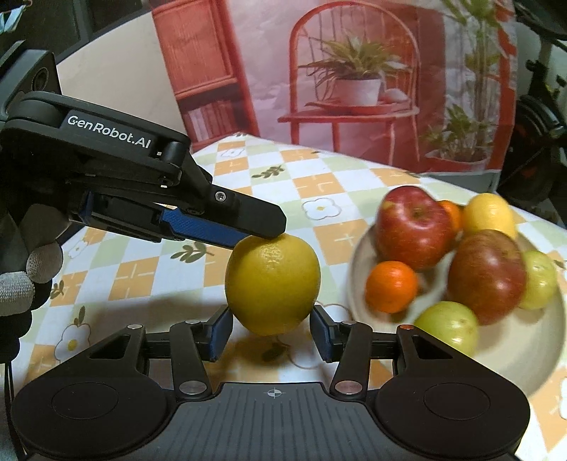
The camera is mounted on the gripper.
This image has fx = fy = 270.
Comparing how far the orange fruit at pixel (x=392, y=284) and the large yellow citrus fruit at pixel (x=272, y=281) are from the camera, the nearer is the large yellow citrus fruit.
From the large yellow citrus fruit at pixel (x=272, y=281) to the flower-patterned cloth at pixel (x=113, y=282) it is 0.221 meters.
The real-world width of the large yellow citrus fruit at pixel (x=272, y=281) is close to 0.047 meters.
